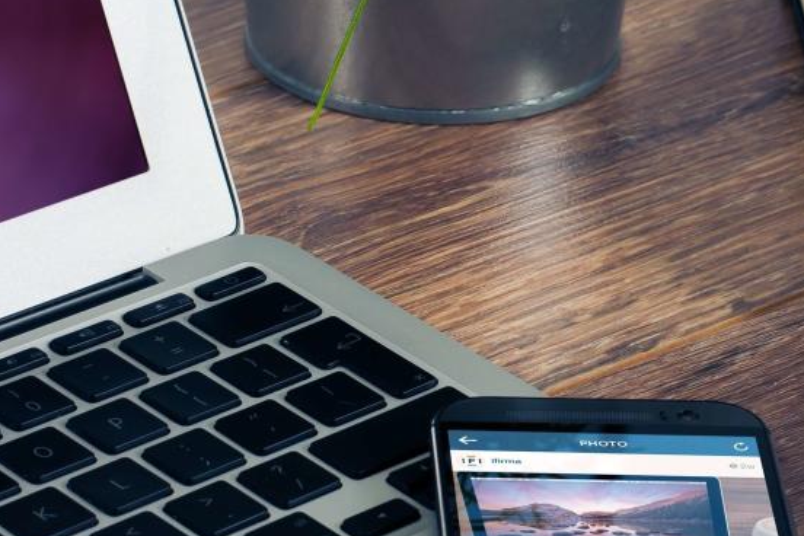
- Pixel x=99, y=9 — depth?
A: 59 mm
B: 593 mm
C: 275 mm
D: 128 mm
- B
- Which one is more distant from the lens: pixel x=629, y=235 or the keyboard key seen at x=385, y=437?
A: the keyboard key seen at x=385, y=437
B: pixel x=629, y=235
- B
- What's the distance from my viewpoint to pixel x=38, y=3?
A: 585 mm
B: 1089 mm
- A
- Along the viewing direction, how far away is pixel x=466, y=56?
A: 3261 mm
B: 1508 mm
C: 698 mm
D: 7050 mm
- C
